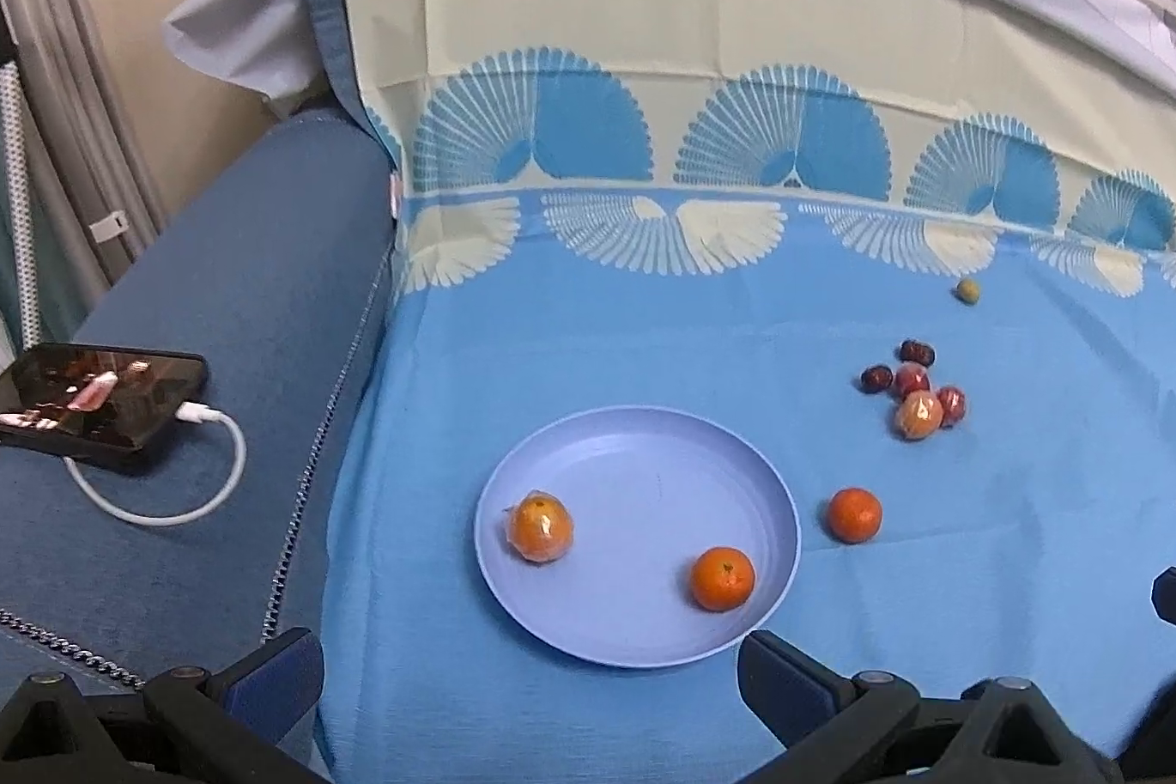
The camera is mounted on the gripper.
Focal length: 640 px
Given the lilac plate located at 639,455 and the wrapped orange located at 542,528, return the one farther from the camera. the lilac plate
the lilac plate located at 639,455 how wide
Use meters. 0.200 meters
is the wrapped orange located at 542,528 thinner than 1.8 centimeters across no
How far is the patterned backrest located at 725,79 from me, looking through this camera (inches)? 22.8 inches
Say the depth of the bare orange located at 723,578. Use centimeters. 34.6 centimeters
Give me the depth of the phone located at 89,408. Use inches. 10.8 inches
